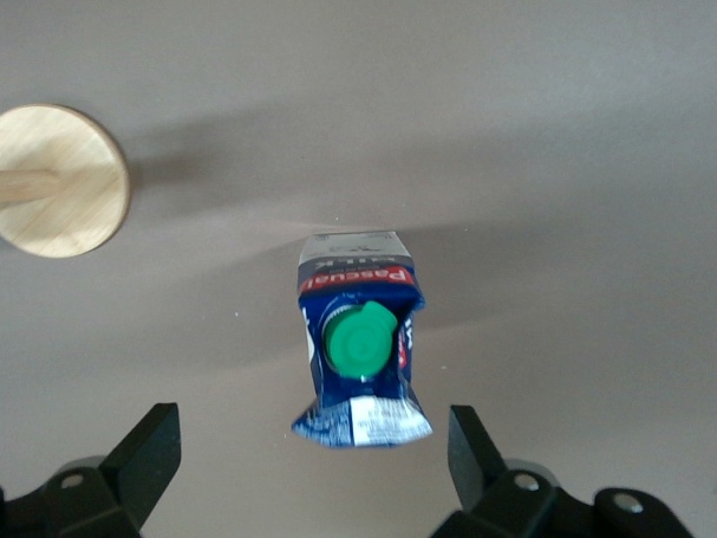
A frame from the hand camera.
how far is the hand from the green cap at the finger tips
Use cm. Just the number.
Answer: 5.1
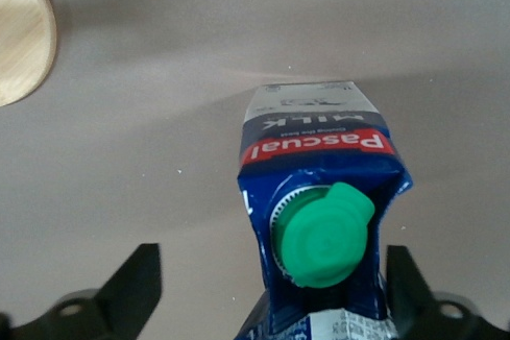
how far is the hand from the green cap at the finger tips
Use cm. Just the number.
Answer: 4.9
